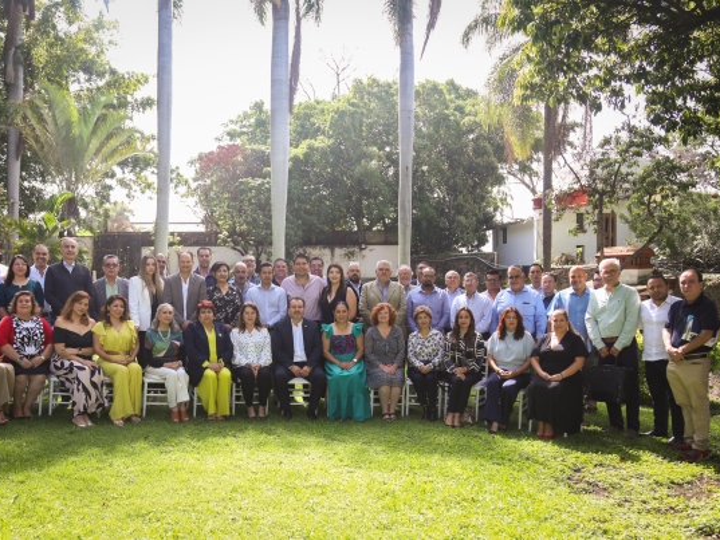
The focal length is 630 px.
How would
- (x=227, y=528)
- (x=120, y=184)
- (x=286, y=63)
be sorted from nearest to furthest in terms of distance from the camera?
1. (x=227, y=528)
2. (x=286, y=63)
3. (x=120, y=184)

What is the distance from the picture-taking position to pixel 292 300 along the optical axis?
7741mm

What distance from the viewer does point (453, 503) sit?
469 cm

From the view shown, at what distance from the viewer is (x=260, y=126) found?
91.3 ft

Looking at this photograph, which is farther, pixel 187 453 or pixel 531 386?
pixel 531 386

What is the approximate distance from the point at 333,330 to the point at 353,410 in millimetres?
1019

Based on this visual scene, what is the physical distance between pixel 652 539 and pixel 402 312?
14.4 feet

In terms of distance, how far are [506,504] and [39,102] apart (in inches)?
593

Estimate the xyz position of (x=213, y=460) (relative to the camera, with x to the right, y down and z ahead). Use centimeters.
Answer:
(-130, 169, 556)

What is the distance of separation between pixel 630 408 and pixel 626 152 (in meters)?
12.1

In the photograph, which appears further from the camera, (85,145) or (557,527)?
(85,145)

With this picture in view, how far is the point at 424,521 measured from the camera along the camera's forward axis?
4324mm

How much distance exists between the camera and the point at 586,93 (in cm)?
768

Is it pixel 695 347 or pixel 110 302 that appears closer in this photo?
pixel 695 347

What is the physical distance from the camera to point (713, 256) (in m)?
21.1

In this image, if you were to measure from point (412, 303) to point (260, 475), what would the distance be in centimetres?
370

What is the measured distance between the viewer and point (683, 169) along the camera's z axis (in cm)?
1692

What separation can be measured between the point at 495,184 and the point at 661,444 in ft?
69.3

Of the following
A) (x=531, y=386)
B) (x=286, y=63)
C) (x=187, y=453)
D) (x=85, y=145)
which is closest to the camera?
(x=187, y=453)

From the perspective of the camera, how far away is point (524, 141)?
17450 mm

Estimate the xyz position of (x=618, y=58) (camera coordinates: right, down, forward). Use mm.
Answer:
(3078, -2522, 7583)

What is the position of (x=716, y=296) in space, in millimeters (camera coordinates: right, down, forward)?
(8520, 641, 15282)

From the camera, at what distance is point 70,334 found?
279 inches
